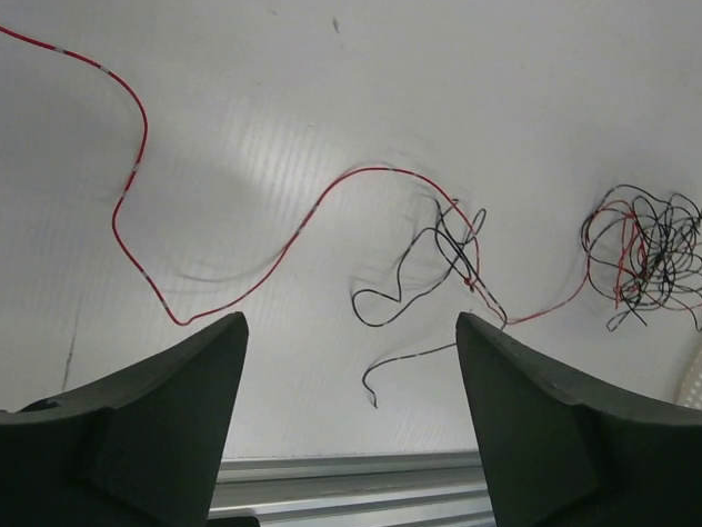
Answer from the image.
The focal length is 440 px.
**For my depth test, please say which of the point at (x=520, y=328) and the point at (x=614, y=48) is the farther object.**
the point at (x=520, y=328)

**Work out which of the point at (x=87, y=70) and the point at (x=329, y=395) is closer to the camera.**
the point at (x=87, y=70)

**In three-dimensional space, how far apart are the point at (x=614, y=48) and the point at (x=329, y=395)?**
12.9 in

**Depth reading at the point at (x=355, y=175)?**
10.2 in

